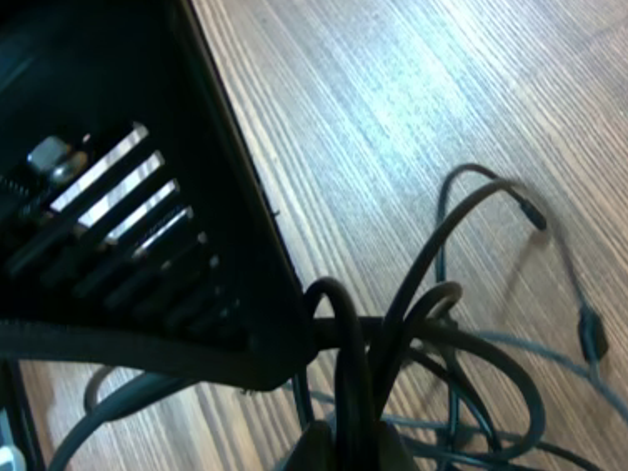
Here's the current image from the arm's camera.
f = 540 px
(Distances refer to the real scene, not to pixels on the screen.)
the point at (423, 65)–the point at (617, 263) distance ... 16 cm
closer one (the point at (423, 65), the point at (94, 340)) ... the point at (94, 340)
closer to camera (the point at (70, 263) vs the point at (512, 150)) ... the point at (70, 263)
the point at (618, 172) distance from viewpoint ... 28 cm
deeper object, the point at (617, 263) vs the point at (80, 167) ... the point at (617, 263)
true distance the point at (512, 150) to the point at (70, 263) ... 27 cm
